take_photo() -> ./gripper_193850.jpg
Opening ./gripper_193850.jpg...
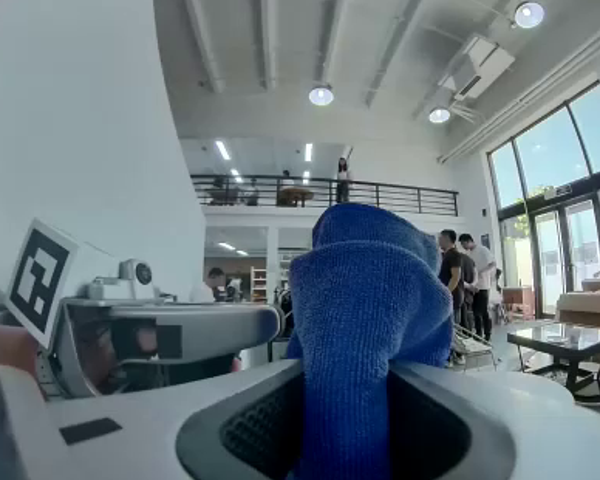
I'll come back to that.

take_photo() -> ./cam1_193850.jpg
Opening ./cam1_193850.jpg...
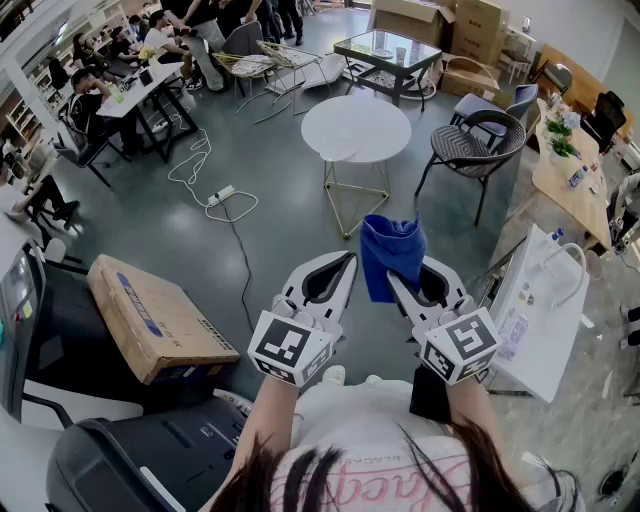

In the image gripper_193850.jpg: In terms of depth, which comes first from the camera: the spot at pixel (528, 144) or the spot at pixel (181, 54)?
spot at pixel (528, 144)
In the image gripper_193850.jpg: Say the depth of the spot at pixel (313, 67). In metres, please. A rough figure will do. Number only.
5.3
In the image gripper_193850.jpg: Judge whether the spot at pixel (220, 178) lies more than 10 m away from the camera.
no
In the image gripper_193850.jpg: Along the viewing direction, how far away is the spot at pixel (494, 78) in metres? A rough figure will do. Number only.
3.2
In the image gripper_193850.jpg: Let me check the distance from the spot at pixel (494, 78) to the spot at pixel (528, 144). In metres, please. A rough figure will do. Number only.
1.8
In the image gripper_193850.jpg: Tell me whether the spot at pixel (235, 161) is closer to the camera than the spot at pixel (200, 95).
no
